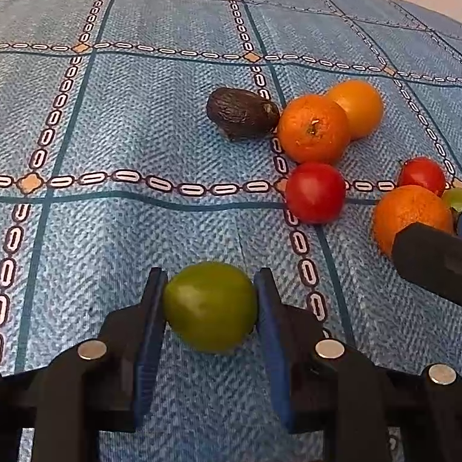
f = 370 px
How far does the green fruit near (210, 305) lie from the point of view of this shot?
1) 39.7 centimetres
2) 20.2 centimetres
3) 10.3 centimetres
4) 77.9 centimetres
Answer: 3) 10.3 centimetres
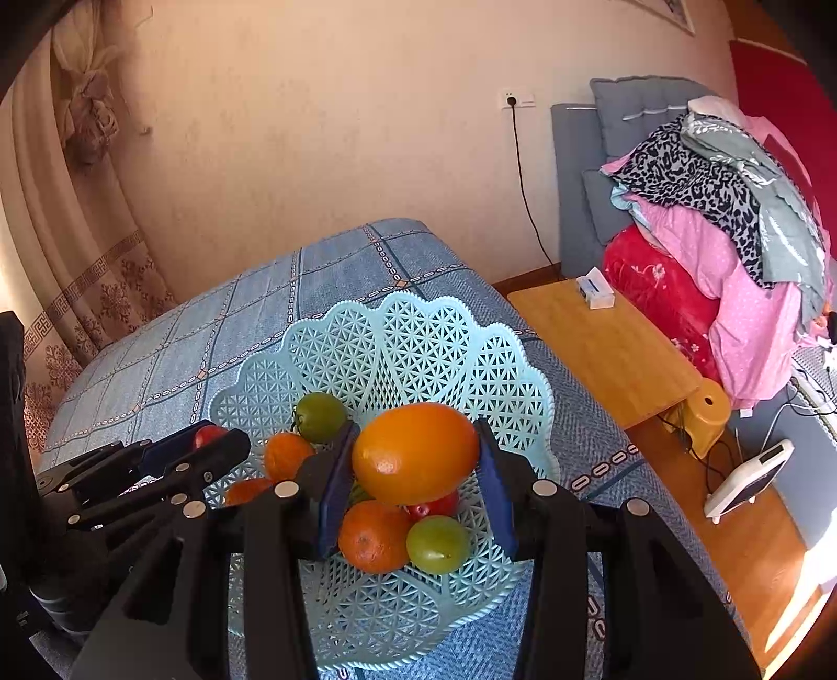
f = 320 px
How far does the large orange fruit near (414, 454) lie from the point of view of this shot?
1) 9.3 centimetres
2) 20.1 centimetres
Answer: 1) 9.3 centimetres
